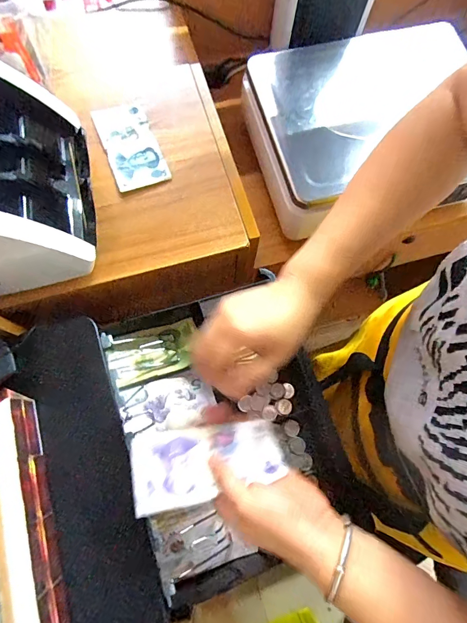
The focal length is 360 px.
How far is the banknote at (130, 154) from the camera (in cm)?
49.0
